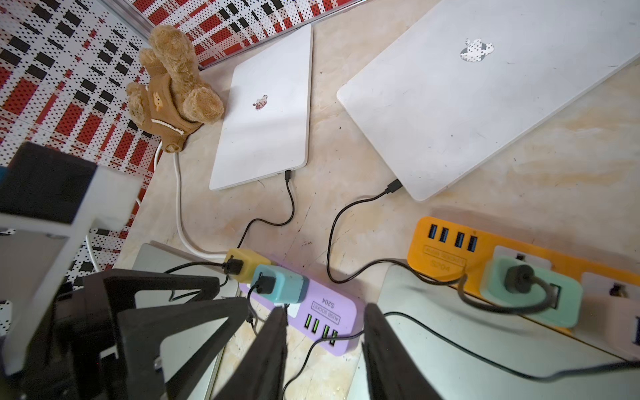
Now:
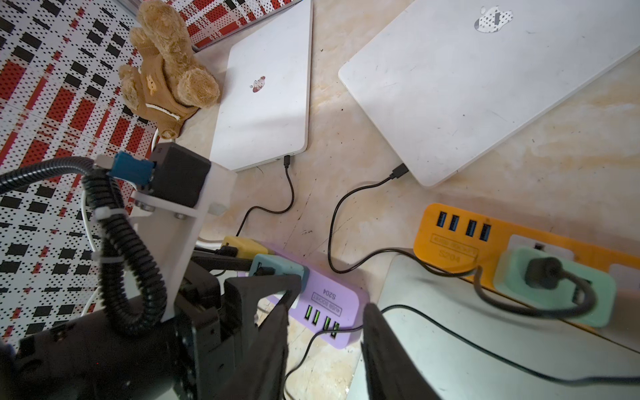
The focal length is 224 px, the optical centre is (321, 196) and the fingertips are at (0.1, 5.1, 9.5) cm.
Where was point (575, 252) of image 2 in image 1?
[552, 262]
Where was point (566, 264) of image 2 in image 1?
[538, 271]
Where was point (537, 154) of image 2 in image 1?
[518, 171]
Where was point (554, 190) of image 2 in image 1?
[534, 205]
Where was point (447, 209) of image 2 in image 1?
[438, 222]
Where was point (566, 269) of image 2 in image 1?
[536, 275]
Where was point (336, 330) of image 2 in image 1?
[335, 337]
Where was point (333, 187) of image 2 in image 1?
[332, 201]
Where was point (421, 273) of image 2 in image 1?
[415, 282]
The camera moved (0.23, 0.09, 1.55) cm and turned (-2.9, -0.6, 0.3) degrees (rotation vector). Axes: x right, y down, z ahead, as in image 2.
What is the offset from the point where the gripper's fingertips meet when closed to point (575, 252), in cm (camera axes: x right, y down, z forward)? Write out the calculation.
Match in image 1: (552, 262)
Lens distortion: small
With the camera's turn undone = (552, 262) rotated by (2.9, 0.6, -0.3) degrees = (554, 249)
Parallax in x = 554 - 575 = -21 px
Pixels from centre = 554 - 321 = 233 px
Depth = (focal length · move right - pixels from centre · move ahead) / parallax = (224 · 0.23 - 233 · 1.55) / (-21) = (51.52 - 361.15) / (-21) = -309.63 / (-21) = 14.7 cm
Right of the camera ≈ 16.7 cm
Down from the camera ≈ 3.5 cm
Offset = (right, down, depth) - fingertips = (16.7, 3.5, 14.7) - (0.1, 5.1, 9.5) = (16.6, -1.6, 5.2) cm
Between the fingers? no
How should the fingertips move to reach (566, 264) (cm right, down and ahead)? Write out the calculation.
Match in image 1: (538, 271)
Lens distortion: small
With the camera's turn undone = (538, 271) rotated by (2.9, 0.6, -0.3) degrees = (540, 258)
Parallax in x = 540 - 566 = -26 px
Pixels from centre = 540 - 321 = 219 px
Depth = (focal length · move right - pixels from centre · move ahead) / parallax = (224 · 0.23 - 219 · 1.55) / (-26) = (51.52 - 339.45) / (-26) = -287.93 / (-26) = 11.1 cm
Right of the camera ≈ 12.2 cm
Down from the camera ≈ 3.1 cm
Offset = (right, down, depth) - fingertips = (12.2, 3.1, 11.1) - (0.1, 5.1, 9.5) = (12.1, -2.0, 1.6) cm
Between the fingers? no
